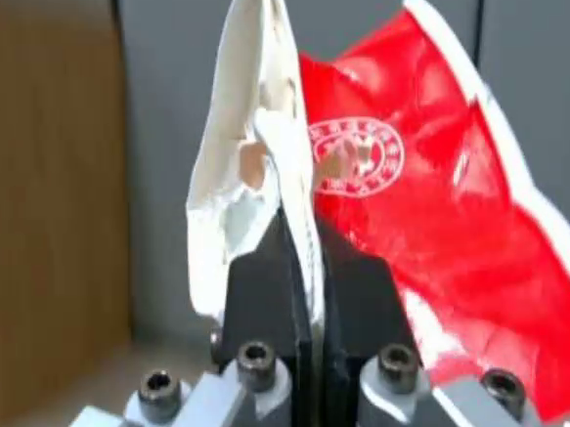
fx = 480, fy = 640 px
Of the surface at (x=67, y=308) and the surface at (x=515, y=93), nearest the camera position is the surface at (x=515, y=93).
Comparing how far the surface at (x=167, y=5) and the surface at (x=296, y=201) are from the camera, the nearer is the surface at (x=296, y=201).
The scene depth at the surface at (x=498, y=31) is 57.2 cm.
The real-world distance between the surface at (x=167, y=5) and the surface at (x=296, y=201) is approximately 66.7 cm.
